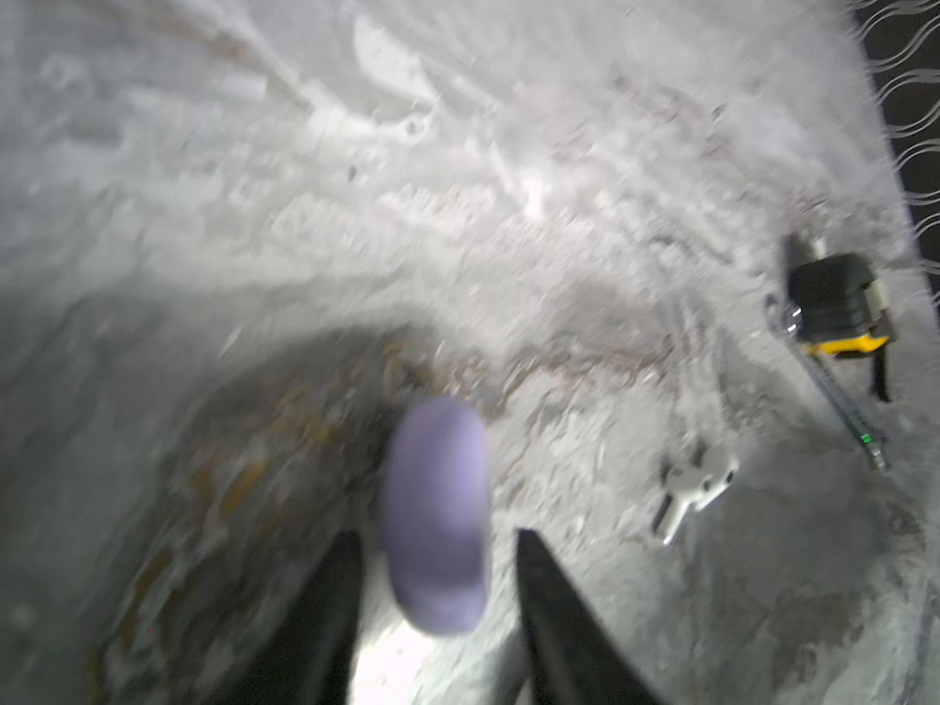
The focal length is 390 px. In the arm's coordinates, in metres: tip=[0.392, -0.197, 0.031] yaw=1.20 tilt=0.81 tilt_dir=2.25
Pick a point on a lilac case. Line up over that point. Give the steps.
Lilac case: at (435, 519)
Where the gripper would land: (439, 558)
Gap right in the picture ~ -0.007 m
Gap up in the picture ~ 0.010 m
Picture right, in the arm's axes = (cos(yaw), sin(yaw)) = (cos(1.20), sin(1.20)) = (0.362, 0.932)
Picture up, in the arm's axes = (-sin(yaw), cos(yaw)) = (-0.932, 0.362)
Move = gap right * picture right + gap up * picture up = -0.007 * (0.362, 0.932) + 0.010 * (-0.932, 0.362) = (-0.012, -0.003) m
New position = tip + move = (0.392, -0.197) + (-0.012, -0.003) = (0.380, -0.200) m
Length of the move = sqrt((-0.012)**2 + (-0.003)**2) = 0.012 m
Lined up to begin with (within 0.02 m)? 0.012 < 0.02, so yes
